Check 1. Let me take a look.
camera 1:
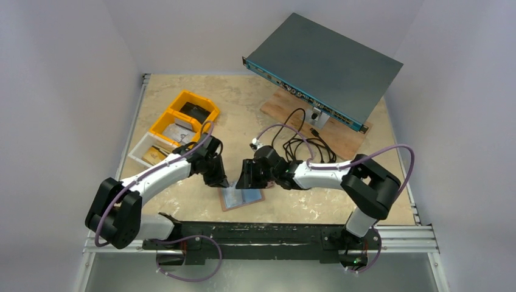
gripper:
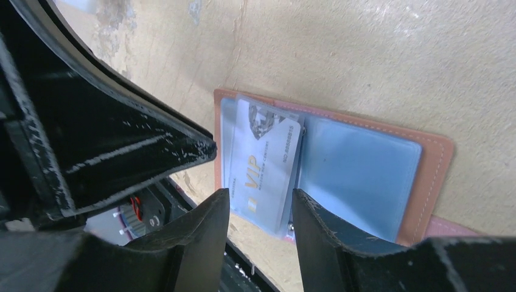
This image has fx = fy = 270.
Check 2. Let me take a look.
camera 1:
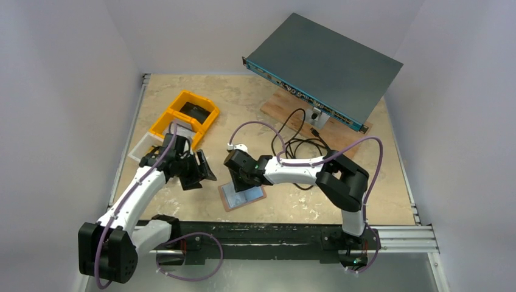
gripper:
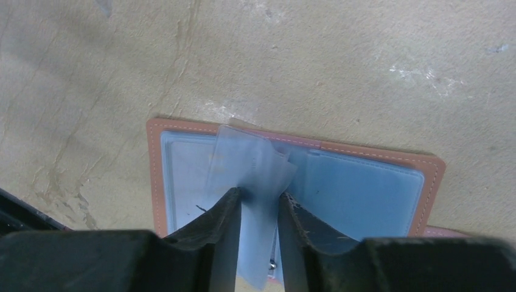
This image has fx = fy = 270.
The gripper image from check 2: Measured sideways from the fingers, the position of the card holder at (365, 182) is 54 mm right.
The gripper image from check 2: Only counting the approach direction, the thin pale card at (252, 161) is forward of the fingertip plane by 10 mm.
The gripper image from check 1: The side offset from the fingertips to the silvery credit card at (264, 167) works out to 3 mm right.
